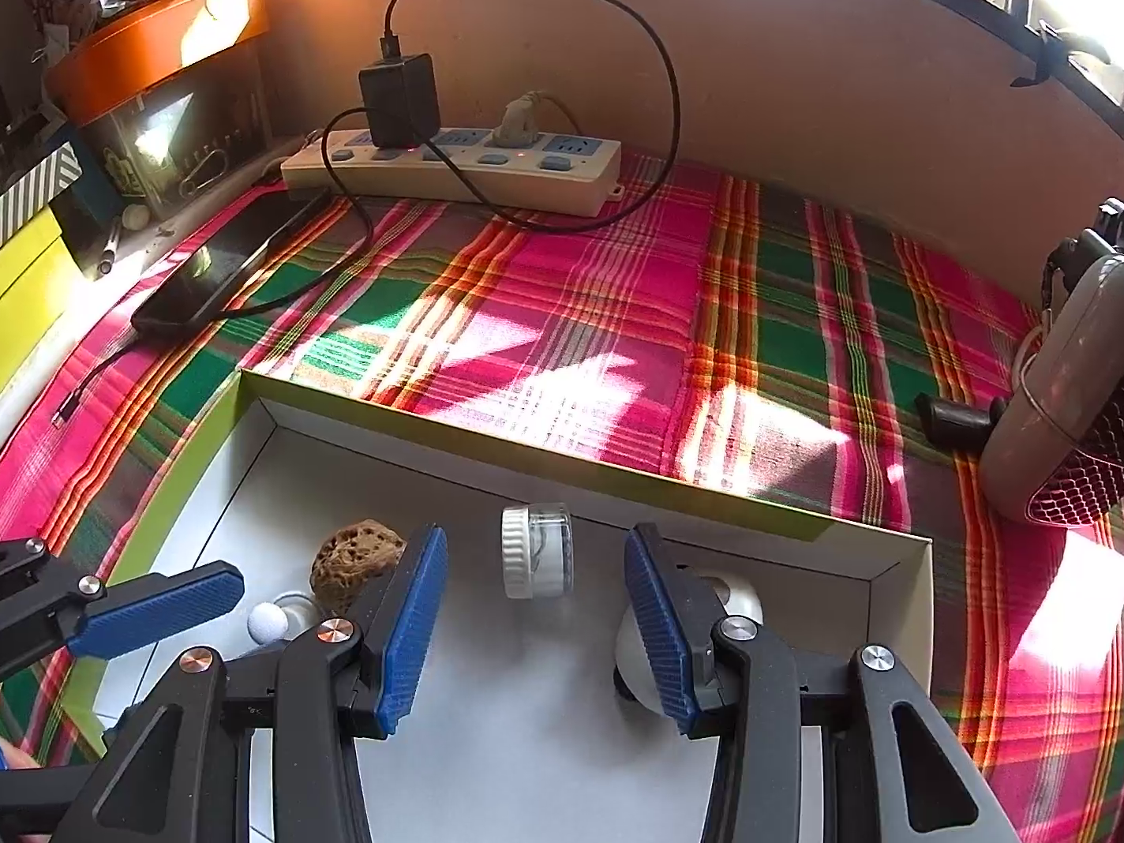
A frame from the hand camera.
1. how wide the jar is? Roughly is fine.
19mm
